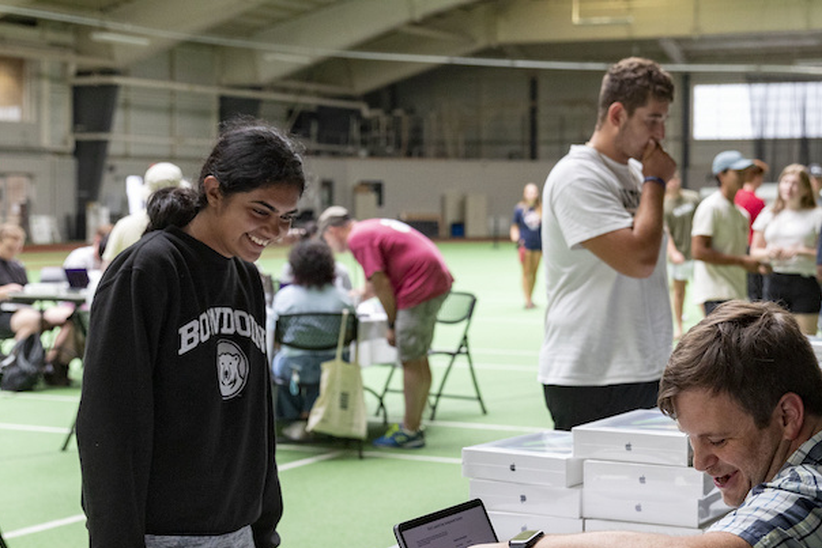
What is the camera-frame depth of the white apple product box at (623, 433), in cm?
281.1
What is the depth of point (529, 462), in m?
2.885
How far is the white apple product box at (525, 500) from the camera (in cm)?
290.2
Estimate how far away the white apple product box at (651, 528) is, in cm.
278.9
